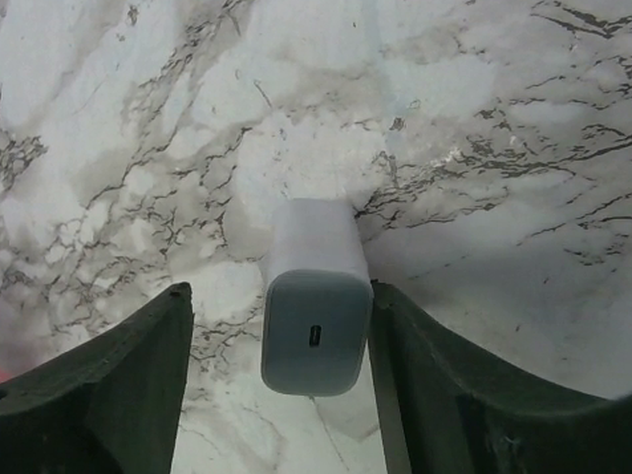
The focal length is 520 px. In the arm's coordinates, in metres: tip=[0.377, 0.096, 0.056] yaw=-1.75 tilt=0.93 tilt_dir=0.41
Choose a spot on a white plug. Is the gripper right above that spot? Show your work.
White plug: at (316, 306)
Going straight down, the gripper lands at: (356, 270)
Error right in the image ≈ 0.021 m (measured parallel to the ground, though from here the point appears left of the landing spot)
Error up in the image ≈ 0.003 m
Image right, in the arm's axes = (cos(yaw), sin(yaw)) = (cos(-1.75), sin(-1.75)) = (-0.178, -0.984)
Image up, in the arm's axes = (-sin(yaw), cos(yaw)) = (0.984, -0.178)
Move = error right · image right + error up · image up = 0.021 · (-0.178, -0.984) + 0.003 · (0.984, -0.178) = (-0.001, -0.021) m
Goal = tip + move = (0.377, 0.096) + (-0.001, -0.021) = (0.376, 0.075) m
Distance to move = √((-0.001)² + (-0.021)²) = 0.021 m
Lined up (within 0.02 m)? 0.021 ≥ 0.02, so no
